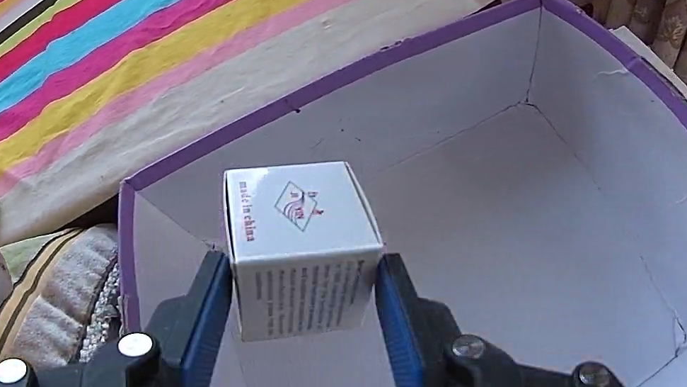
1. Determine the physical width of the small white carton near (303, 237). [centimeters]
~4.0 centimeters.
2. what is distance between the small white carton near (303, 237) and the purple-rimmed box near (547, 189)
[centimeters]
~24.1 centimeters.
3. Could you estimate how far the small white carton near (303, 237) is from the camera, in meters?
~0.113 meters.
